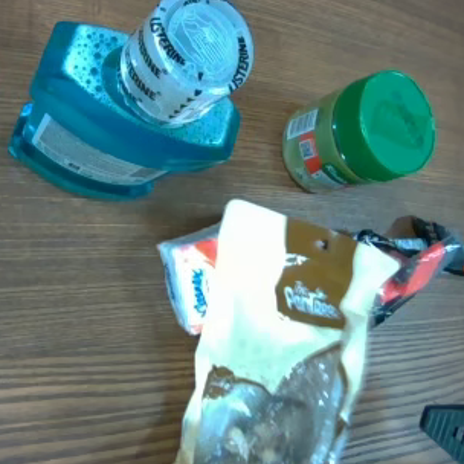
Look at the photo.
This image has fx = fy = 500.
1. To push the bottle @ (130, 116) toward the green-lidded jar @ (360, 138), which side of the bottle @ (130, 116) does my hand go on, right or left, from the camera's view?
left
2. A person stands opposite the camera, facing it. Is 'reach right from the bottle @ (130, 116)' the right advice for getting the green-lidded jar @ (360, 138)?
no
